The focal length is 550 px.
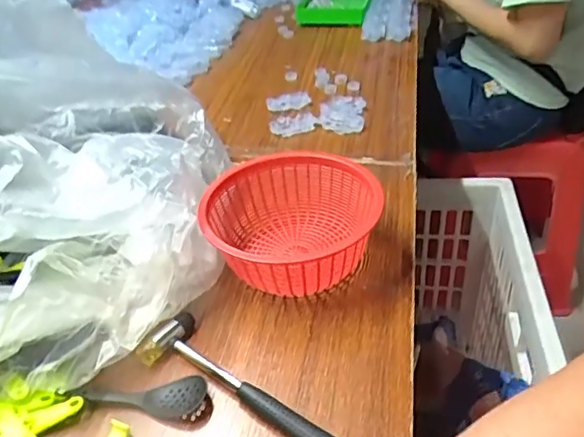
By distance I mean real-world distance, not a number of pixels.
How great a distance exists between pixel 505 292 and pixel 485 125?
33.3 centimetres

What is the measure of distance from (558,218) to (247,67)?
76.6cm

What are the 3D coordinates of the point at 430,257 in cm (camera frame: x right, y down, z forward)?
(28.1, 8.0, 112.5)

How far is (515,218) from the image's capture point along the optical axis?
2.868ft

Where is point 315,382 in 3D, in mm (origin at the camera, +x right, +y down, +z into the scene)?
(20, 141, 475)

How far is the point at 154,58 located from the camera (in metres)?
1.021

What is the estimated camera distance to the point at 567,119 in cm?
110.0

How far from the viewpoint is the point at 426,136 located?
1155 mm

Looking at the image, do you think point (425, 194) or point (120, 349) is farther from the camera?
point (425, 194)

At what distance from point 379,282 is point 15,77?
0.413m

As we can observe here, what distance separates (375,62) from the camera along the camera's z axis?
96.5 cm

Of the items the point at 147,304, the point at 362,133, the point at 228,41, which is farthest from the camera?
the point at 228,41

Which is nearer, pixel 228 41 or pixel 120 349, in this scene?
pixel 120 349

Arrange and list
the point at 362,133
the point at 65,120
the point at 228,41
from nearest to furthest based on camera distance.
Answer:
the point at 65,120 → the point at 362,133 → the point at 228,41

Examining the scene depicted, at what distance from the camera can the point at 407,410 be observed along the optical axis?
45.0cm

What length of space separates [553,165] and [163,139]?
2.920ft

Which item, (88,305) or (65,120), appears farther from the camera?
(65,120)

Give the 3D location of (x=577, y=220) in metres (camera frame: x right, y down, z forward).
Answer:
(0.648, 0.004, 1.256)

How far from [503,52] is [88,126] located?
29.97 inches

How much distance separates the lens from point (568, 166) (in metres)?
1.162

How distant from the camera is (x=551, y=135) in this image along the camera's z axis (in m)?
1.115

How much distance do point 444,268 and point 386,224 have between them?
55.0 centimetres

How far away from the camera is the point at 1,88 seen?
0.548 m
